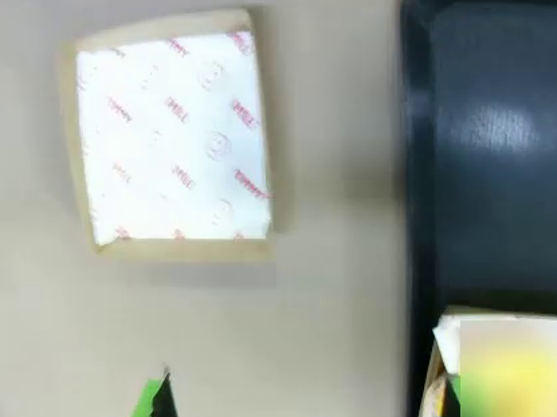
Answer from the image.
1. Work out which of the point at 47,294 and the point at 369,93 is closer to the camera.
Looks like the point at 369,93.
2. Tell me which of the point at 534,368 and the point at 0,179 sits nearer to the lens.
The point at 534,368, it seems.
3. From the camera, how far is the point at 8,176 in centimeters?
Looks like 35.8 centimeters.
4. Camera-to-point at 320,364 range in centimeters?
I'd estimate 34.3 centimeters.
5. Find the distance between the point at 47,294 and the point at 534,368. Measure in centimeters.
About 38.3 centimeters.
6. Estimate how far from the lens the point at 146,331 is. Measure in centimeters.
Roughly 37.1 centimeters.
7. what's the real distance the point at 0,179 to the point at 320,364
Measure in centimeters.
approx 29.8 centimeters
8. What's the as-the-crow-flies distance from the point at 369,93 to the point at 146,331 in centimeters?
Around 24.7 centimeters.
